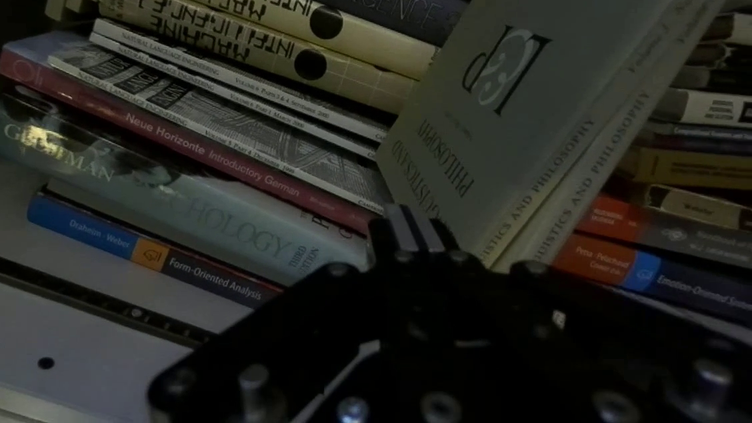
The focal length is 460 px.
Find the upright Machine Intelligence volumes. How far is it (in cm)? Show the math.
Location: (273, 42)
Opposite edges: (248, 64), (261, 27)
Span in the image = √((261 − 248)² + (64 − 27)²) = 39 px
Actual span ≈ 2.8 cm
Depth = focal length × actual span ÷ span in the image = 460 × 2.8 ÷ 39 = 33.0 cm
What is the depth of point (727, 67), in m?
0.336
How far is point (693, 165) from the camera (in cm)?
35.9
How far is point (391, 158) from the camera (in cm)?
30.6
